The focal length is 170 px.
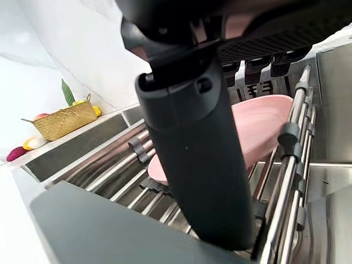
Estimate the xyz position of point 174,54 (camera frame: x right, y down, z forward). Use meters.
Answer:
(-0.001, -0.022, 0.045)

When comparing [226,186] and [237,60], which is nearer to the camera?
[226,186]

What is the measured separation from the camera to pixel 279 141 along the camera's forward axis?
12.2cm

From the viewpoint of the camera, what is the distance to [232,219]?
0.063 meters

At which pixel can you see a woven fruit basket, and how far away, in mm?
[61,123], 736 mm

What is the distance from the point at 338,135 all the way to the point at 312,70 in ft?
0.471

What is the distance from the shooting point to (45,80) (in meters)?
0.880

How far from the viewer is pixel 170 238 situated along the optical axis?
0.267 feet

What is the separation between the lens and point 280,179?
0.105m

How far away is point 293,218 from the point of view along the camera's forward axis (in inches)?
3.83

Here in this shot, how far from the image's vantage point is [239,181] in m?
0.057

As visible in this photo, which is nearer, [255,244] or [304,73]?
[255,244]

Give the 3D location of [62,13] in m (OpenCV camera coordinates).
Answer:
(-0.499, -0.515, 0.686)

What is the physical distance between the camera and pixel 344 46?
0.243 metres

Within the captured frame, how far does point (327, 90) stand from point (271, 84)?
0.090 metres

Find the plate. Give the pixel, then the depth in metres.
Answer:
[263, 119], 0.239 metres

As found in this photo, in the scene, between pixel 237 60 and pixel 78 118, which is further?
pixel 78 118

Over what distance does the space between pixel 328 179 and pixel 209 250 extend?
1.264 ft

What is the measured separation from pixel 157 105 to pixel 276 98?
0.231m
